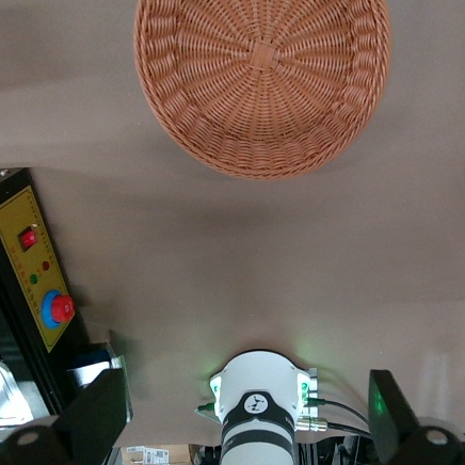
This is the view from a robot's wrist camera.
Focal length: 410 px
- range to the reddish-brown woven basket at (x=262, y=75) from gripper tips (inches): 17.4
